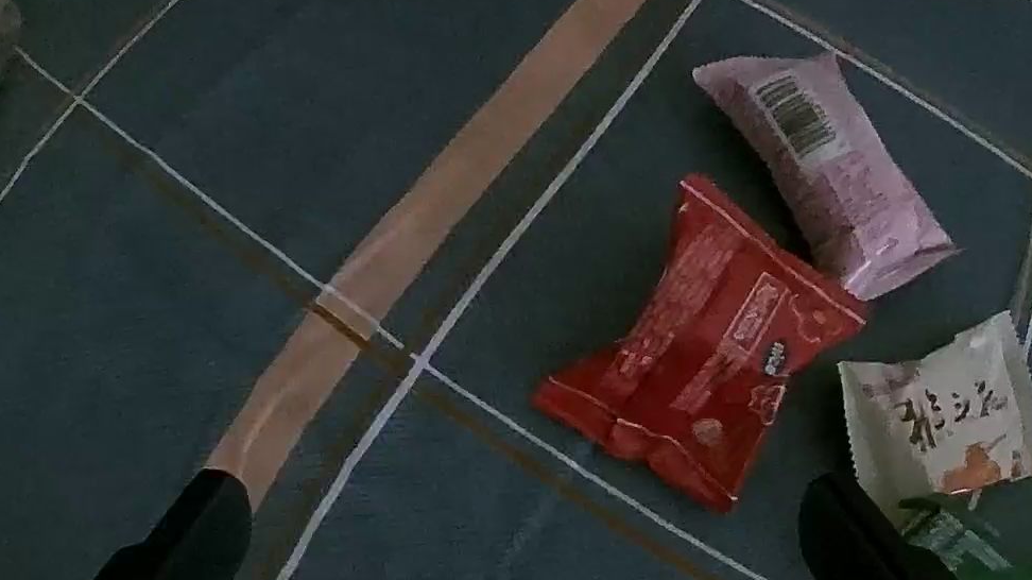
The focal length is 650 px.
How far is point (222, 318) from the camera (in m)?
0.220
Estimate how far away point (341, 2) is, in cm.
27.7
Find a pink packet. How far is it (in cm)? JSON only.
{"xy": [869, 228], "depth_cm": 19.6}
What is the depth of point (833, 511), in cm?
8.8
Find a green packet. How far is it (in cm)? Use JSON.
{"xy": [933, 526], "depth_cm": 15.2}
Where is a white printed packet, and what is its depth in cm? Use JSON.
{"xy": [950, 421], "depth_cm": 18.2}
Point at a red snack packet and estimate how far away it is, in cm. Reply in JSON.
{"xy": [685, 396], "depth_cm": 18.1}
